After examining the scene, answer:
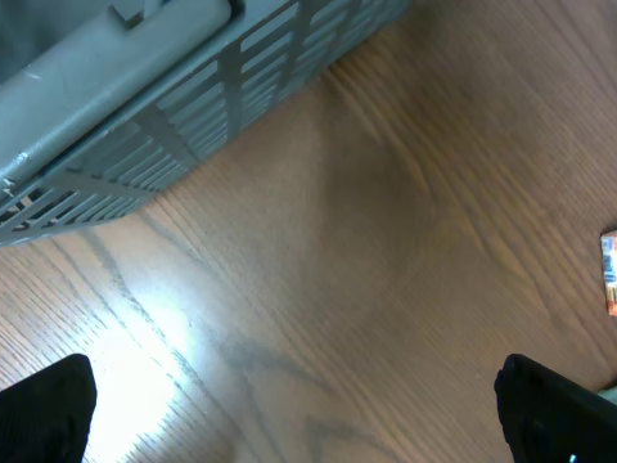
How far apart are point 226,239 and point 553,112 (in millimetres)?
319

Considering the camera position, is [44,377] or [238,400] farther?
[238,400]

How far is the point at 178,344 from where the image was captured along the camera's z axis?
345 mm

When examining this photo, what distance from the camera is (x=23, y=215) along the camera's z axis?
0.142 metres

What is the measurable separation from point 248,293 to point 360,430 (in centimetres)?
15.4

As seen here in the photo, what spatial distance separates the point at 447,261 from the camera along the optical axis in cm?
37.5

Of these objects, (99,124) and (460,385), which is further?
(460,385)

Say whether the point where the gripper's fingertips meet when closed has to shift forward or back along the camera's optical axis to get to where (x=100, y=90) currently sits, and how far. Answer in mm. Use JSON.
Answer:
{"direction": "back", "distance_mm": 17}

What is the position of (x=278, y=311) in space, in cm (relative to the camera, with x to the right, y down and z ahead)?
(-2.6, 6.9, 35.6)

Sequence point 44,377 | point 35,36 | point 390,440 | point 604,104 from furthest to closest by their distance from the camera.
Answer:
point 604,104 > point 390,440 > point 35,36 > point 44,377

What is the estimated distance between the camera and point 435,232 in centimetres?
37.4

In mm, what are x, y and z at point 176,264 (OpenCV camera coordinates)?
(-111, 28, 346)

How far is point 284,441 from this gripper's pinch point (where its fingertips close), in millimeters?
298

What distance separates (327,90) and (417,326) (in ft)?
0.724

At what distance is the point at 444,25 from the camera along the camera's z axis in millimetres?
379

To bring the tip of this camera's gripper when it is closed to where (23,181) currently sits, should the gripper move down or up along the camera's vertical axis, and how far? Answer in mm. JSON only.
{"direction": "up", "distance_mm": 44}

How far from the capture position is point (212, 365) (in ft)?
1.143

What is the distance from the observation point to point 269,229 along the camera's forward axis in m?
0.356

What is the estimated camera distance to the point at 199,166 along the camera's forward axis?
1.144 feet

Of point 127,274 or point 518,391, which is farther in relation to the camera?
point 127,274

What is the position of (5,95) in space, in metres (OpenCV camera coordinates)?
(-0.057, -0.026, 0.076)

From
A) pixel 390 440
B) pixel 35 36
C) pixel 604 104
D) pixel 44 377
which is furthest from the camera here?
pixel 604 104

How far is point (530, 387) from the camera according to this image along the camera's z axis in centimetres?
8.1

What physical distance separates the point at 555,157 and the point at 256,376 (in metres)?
0.334

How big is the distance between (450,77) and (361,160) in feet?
0.366

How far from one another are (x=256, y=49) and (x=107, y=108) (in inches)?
3.60

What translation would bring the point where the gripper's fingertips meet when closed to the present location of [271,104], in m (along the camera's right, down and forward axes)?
(-0.022, -0.126, 0.207)
